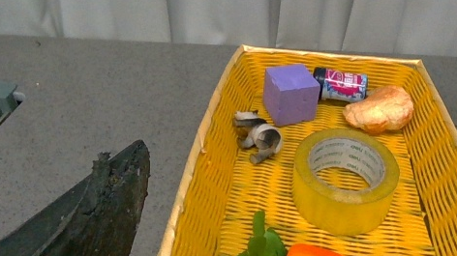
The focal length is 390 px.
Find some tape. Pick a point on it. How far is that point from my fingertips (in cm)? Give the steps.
Where the fingertips would meet: pixel (310, 154), depth ≈ 10.2 cm
Tape: pixel (342, 212), depth ≈ 37.1 cm
Forward = object depth - fingertip depth = 37.1 - 10.2 = 26.9 cm
Right of the fingertips ≈ 5.8 cm
Down from the fingertips ≈ 10.4 cm
Total distance = sqrt(forward^2 + right^2 + down^2) = sqrt(26.9^2 + 5.8^2 + 10.4^2) = 29.4 cm
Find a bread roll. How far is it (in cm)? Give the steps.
Pixel: (386, 110)
Edges: (348, 122), (411, 100)
Size in the image = sqrt((411 - 348)^2 + (122 - 100)^2) = 67 px
True size ≈ 8.7 cm
Distance = focal length * true size / size in the image = 390 * 8.7 / 67 = 50.6 cm
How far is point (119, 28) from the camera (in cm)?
72.1
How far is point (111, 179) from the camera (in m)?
0.08
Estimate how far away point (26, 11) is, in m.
0.70
